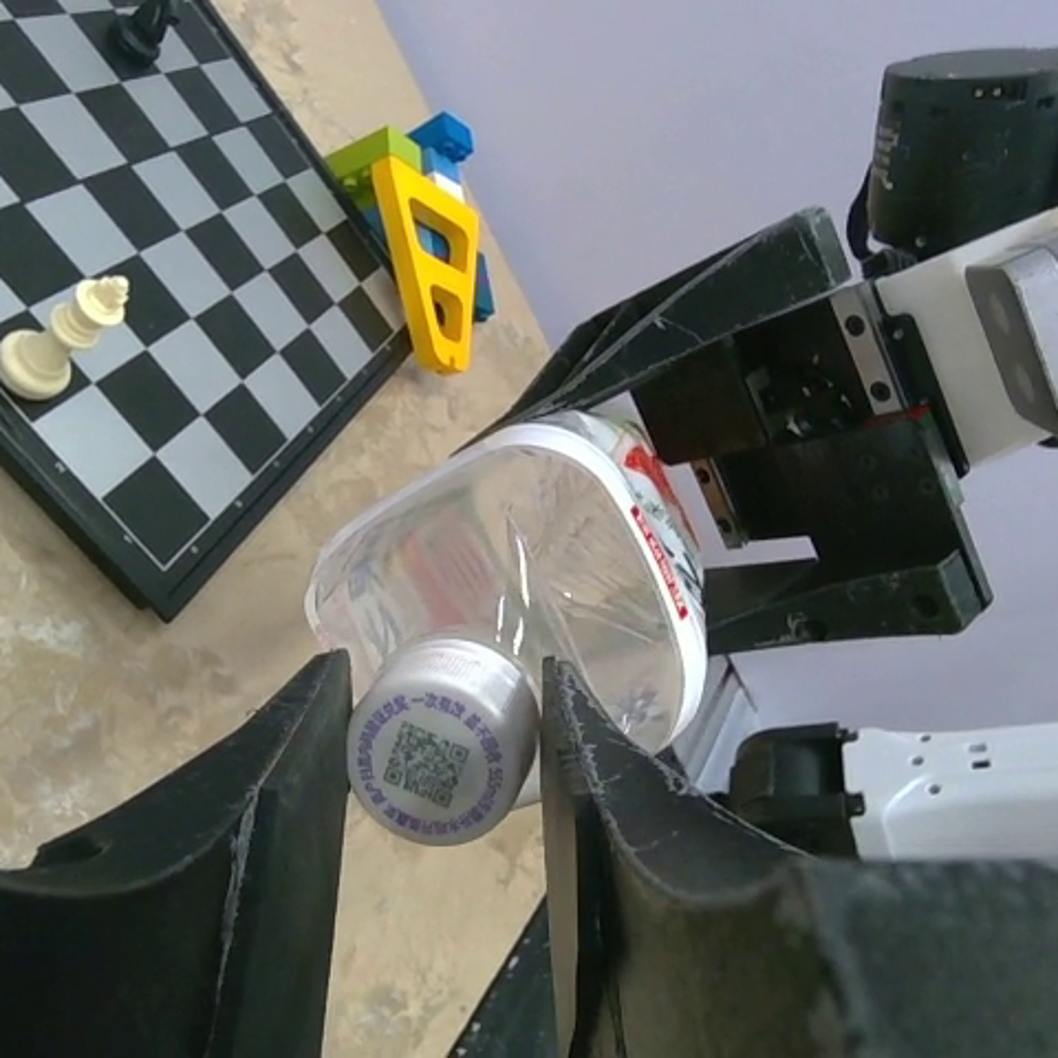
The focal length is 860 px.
Query: Split the photo with one vertical cut so the white cap located at x=444, y=728 and the white pawn land in different parts: is the white pawn in the right or left part?
[A] right
[B] left
Result: B
Query: If the white cap located at x=444, y=728 shifted slightly left in the frame, would the horizontal distance between the white cap located at x=444, y=728 and the white pawn shrink?
[A] no
[B] yes
Result: B
Query: Moving straight from the camera at a steady speed, which of the white cap located at x=444, y=728 or the white pawn would be reached later?
[A] the white cap
[B] the white pawn
Result: B
Query: Using top-left origin pixel coordinates, which of the white cap located at x=444, y=728 or the white pawn has the maximum vertical coordinate?
[A] the white pawn
[B] the white cap
Result: B
